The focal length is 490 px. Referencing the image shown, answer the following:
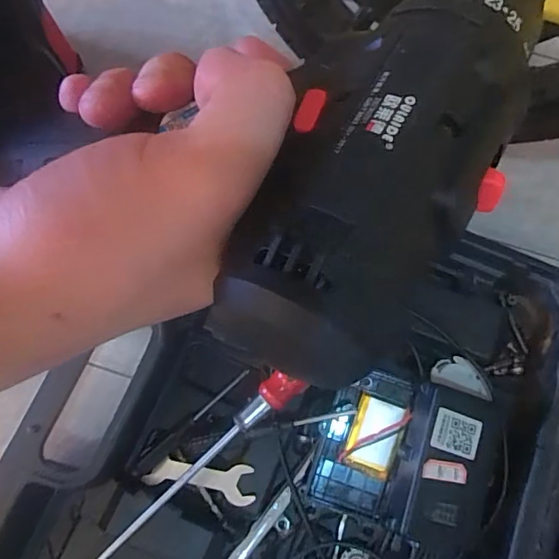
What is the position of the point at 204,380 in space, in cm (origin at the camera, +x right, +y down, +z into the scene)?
(-5.7, 7.7, 37.4)

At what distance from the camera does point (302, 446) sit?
1.172 ft

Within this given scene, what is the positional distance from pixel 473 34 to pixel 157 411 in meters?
0.32

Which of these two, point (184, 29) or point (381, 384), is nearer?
point (381, 384)

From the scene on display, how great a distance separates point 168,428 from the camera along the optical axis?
35.9 centimetres

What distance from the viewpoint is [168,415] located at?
1.194 ft

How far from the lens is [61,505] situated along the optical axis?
0.34 m

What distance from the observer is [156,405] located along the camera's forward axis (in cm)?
36.5

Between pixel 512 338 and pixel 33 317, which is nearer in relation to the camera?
pixel 33 317

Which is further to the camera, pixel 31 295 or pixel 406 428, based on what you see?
pixel 406 428

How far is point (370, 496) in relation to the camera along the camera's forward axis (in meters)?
0.34

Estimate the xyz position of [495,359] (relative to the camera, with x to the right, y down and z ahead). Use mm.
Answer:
(151, 56, 344)

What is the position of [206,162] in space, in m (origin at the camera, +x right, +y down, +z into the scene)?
(-0.017, -0.028, 0.116)

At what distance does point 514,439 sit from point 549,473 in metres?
0.03

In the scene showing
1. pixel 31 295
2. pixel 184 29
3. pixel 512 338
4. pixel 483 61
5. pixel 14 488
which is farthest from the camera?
pixel 184 29

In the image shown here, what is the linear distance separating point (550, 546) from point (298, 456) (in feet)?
0.55

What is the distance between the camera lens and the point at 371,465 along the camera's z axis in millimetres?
332

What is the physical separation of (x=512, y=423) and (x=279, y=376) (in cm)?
16.6

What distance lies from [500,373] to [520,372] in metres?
0.01

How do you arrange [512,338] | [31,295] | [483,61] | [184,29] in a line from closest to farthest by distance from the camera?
1. [31,295]
2. [483,61]
3. [512,338]
4. [184,29]

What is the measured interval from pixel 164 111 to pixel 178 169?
0.147ft

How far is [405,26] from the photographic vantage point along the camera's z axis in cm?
14.2

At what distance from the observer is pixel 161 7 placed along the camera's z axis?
0.48m
